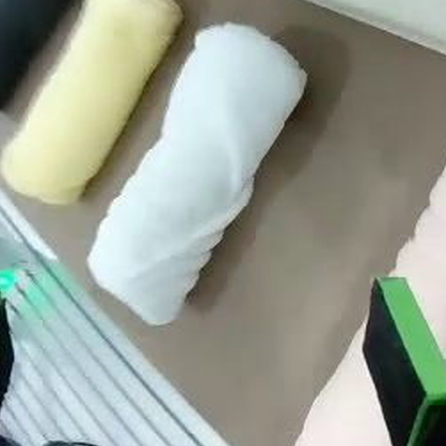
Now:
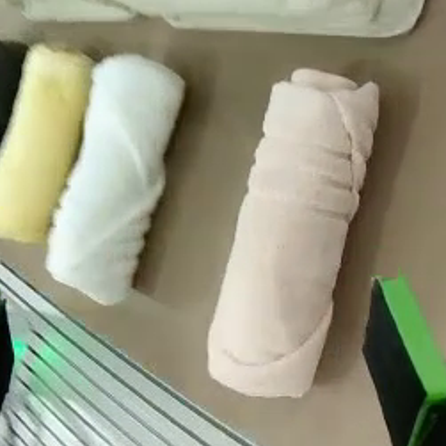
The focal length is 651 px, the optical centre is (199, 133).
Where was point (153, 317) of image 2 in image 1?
[202, 342]
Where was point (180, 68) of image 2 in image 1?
[296, 50]
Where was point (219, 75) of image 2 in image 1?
[351, 79]
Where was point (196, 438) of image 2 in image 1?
[198, 442]
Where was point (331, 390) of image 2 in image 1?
out of view
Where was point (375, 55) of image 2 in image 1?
out of view
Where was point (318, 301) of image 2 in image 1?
out of view
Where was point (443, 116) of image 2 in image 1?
out of view
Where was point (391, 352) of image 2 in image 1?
on the gripper
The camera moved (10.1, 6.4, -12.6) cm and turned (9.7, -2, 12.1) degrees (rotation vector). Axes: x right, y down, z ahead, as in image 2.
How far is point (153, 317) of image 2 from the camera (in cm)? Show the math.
In image 1: (202, 342)
Lens distortion: too large to triangulate
Estimated depth ≈ 55.9 cm
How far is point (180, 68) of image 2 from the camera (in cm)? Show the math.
In image 1: (296, 50)
Lens distortion: small
With the camera's turn undone = (296, 50) rotated by (-9.7, 2, -12.1) degrees = (310, 139)
Disparity in x = 310 - 180 = 130 px
Pixels from centre = 310 - 199 = 111 px
Depth = (focal length · move right - pixels from centre · move ahead) / disparity = (651 · 10.1 - 111 · (-12.6)) / 130 = (6575.1 - (-1398.6)) / 130 = 7973.7 / 130 = 61.3 cm
